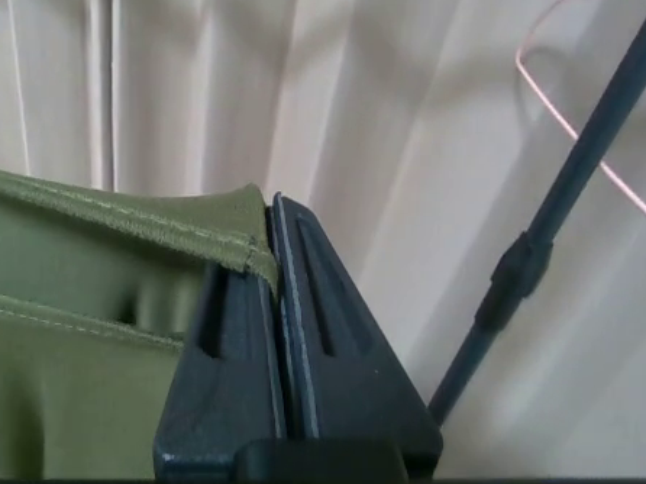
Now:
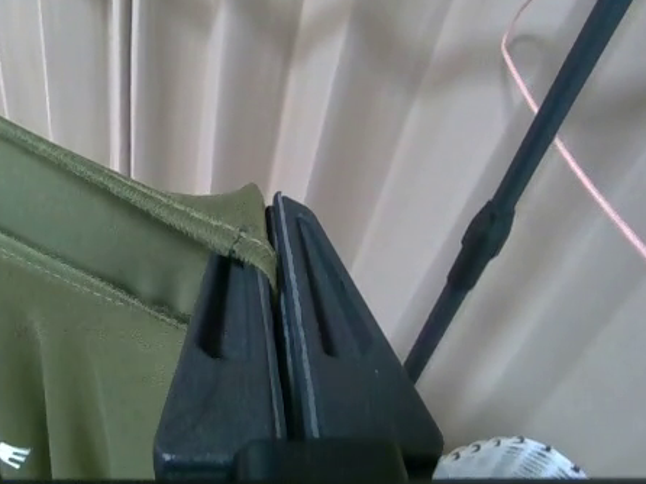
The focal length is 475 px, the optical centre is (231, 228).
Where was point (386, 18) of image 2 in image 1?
[386, 32]
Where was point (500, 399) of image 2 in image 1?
[521, 437]
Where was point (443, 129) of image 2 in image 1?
[451, 149]
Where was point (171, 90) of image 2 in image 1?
[156, 112]
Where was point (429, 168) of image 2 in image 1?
[435, 191]
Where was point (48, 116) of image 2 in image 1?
[24, 145]
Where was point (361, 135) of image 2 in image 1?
[361, 157]
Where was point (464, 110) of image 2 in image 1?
[472, 129]
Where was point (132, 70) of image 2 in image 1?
[113, 92]
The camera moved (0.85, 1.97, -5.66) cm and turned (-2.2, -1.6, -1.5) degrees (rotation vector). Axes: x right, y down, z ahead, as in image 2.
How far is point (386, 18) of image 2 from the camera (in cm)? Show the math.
Match in image 1: (386, 32)
Lens distortion: small
Corrected for the turn = (386, 32) rotated by (2.2, 1.6, 1.5) degrees = (409, 13)
Shift in x = 409 - 386 = 23 px
Pixels from centre = 409 - 231 = 178 px
Depth = (focal length · move right - pixels from centre · move ahead) / shift = (475 · 0.85 - 178 · (-5.66)) / 23 = (403.75 - (-1007.48)) / 23 = 1411.23 / 23 = 61.4 cm
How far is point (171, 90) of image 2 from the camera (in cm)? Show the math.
Match in image 1: (156, 112)
Lens distortion: small
Corrected for the turn = (156, 112) rotated by (2.2, 1.6, 1.5) degrees = (172, 91)
Shift in x = 172 - 171 = 1 px, too small to triangulate
Depth ≈ 80.4 cm
